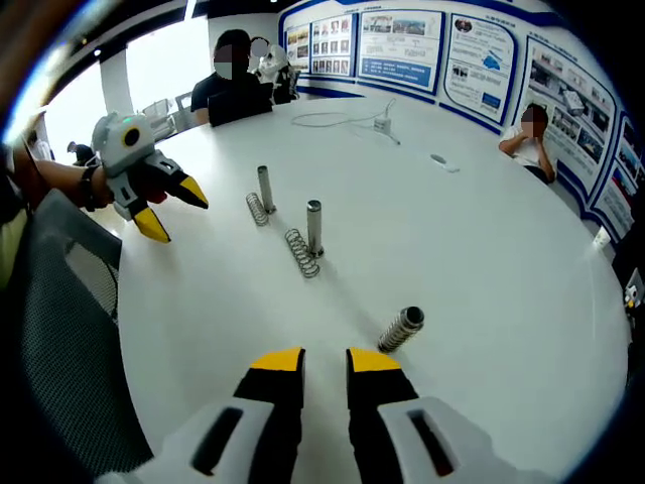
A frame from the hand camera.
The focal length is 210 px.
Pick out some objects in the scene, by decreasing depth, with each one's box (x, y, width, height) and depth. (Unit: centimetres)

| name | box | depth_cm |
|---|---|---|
| black laptop | [208, 83, 65, 44] | 52.8 |
| white power adapter | [373, 105, 28, 40] | 43.4 |
| metal spring | [246, 193, 23, 34] | 24.2 |
| metal pin | [257, 165, 19, 49] | 20.1 |
| metal pin | [307, 200, 17, 58] | 19.2 |
| metal spring | [285, 229, 35, 49] | 19.2 |
| metal spring | [378, 307, 46, 46] | 10.0 |

